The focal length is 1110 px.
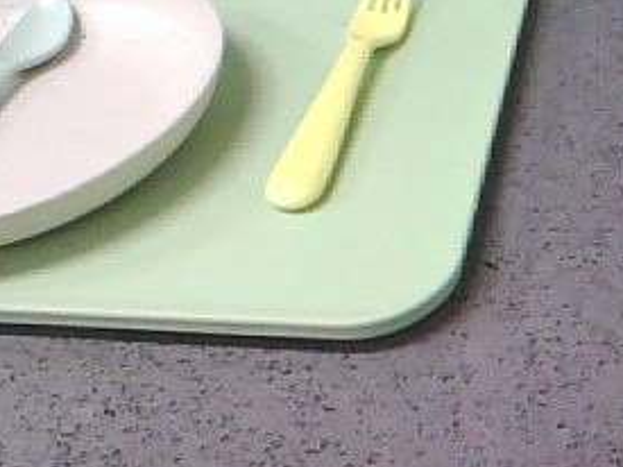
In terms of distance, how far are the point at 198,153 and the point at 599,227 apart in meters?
0.164

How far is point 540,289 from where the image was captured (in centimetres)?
35.3

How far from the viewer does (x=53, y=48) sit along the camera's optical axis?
518mm

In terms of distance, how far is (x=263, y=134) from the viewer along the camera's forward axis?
451 millimetres

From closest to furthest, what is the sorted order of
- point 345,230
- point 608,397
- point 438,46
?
point 608,397, point 345,230, point 438,46

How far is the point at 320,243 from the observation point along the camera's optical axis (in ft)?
1.277

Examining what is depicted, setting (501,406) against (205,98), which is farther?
(205,98)

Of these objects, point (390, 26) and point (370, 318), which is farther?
point (390, 26)

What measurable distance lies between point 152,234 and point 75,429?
91 mm

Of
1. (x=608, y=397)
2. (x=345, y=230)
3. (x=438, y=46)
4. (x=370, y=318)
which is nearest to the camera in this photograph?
(x=608, y=397)

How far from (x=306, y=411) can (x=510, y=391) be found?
6.1 centimetres

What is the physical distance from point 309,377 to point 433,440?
49mm

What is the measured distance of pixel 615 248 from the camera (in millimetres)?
362

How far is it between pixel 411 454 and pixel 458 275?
0.066 meters

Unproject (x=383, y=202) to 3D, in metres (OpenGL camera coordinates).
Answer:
(0.026, 0.011, -0.400)

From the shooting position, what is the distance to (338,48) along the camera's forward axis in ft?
1.613

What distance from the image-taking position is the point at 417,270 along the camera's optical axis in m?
0.366

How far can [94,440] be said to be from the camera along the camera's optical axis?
33.8 centimetres

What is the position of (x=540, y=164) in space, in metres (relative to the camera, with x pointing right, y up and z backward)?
(0.083, 0.025, -0.404)

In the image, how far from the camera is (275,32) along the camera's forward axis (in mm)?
513

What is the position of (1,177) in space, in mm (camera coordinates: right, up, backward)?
(-122, 21, -455)

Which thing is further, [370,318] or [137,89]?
[137,89]

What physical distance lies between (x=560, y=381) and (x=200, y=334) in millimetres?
120
